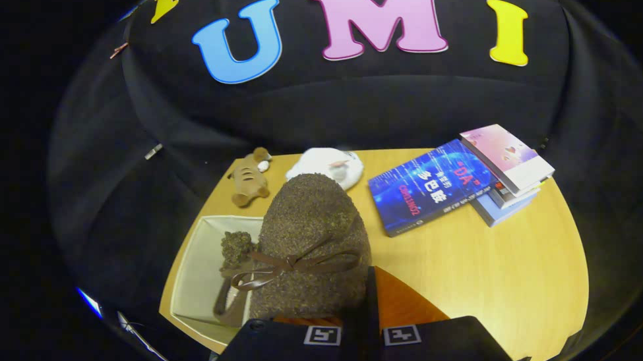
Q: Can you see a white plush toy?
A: Yes
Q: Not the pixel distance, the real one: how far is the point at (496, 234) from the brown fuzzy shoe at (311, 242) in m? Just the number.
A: 0.452
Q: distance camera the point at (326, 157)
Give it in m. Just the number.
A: 0.536
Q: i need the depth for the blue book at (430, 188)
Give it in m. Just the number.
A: 0.427
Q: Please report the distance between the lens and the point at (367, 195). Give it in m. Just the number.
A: 0.553
